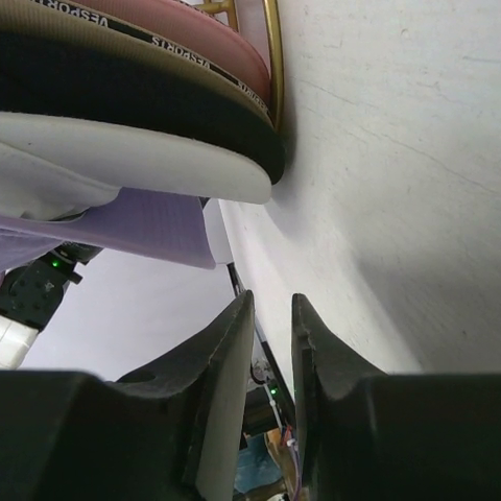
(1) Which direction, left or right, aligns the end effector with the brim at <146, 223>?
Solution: Left
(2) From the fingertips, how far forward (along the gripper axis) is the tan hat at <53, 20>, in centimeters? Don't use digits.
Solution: Five centimetres
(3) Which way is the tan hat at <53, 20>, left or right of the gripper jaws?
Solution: Left
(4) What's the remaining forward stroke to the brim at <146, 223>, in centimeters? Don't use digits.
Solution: Five centimetres
